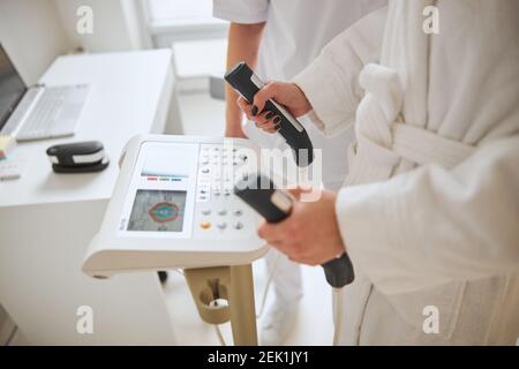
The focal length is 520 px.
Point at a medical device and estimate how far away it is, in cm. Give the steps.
Position in the image: (186, 223)
Endpoints: (137, 137), (253, 343)
Apparent span = √((253 − 137)² + (343 − 137)²) = 236 px
Actual span ≈ 39.8 cm
Distance from the camera = focal length × actual span / apparent span = 520 × 39.8 / 236 = 87.7 cm
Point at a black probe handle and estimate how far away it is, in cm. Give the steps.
Position in the image: (273, 213)
Endpoints: (243, 180), (351, 283)
Apparent span = √((351 − 243)² + (283 − 180)²) = 149 px
Actual span ≈ 21.0 cm
Distance from the camera = focal length × actual span / apparent span = 520 × 21.0 / 149 = 73.3 cm
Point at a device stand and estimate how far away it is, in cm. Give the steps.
Position in the image: (226, 299)
Endpoints: (202, 268), (256, 345)
Apparent span = √((256 − 202)² + (345 − 268)²) = 94 px
Actual span ≈ 17.5 cm
Distance from the camera = focal length × actual span / apparent span = 520 × 17.5 / 94 = 96.8 cm
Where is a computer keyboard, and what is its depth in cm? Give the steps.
Position in the image: (54, 113)
Endpoints: (17, 140), (88, 87)
Apparent span = √((88 − 17)² + (140 − 87)²) = 89 px
Actual span ≈ 24.9 cm
Distance from the camera = focal length × actual span / apparent span = 520 × 24.9 / 89 = 145.5 cm
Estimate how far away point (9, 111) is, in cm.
148.5
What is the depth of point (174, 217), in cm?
85.4
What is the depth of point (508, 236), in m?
0.70
